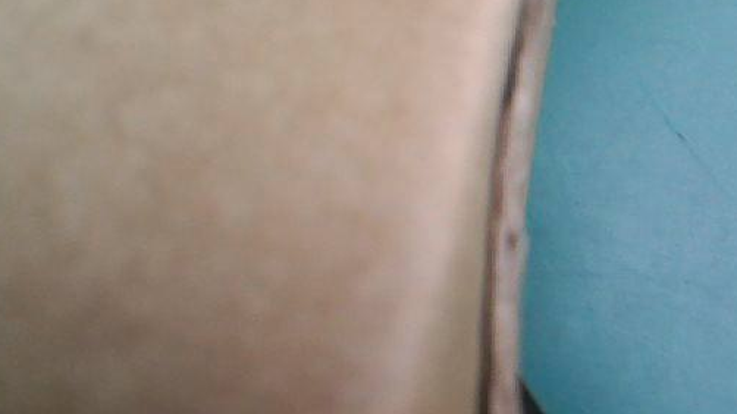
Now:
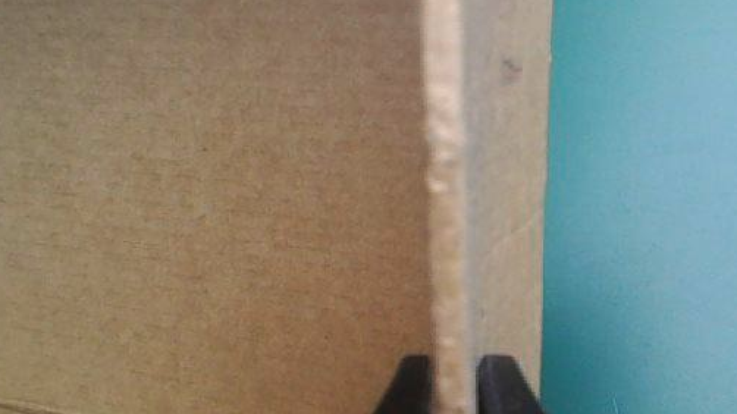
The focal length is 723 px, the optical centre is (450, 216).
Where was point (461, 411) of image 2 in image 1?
moved
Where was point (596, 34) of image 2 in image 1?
out of view
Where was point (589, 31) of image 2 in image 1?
out of view
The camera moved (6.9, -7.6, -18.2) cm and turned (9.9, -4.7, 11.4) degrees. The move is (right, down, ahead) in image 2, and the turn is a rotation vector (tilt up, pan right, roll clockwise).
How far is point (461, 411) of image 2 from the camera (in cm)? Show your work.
Same point in image 1: it moved, so can't triangulate
Estimated depth ≈ 10.0 cm
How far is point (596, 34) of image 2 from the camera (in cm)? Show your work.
Same point in image 1: out of view, so can't triangulate
Estimated depth ≈ 45.2 cm
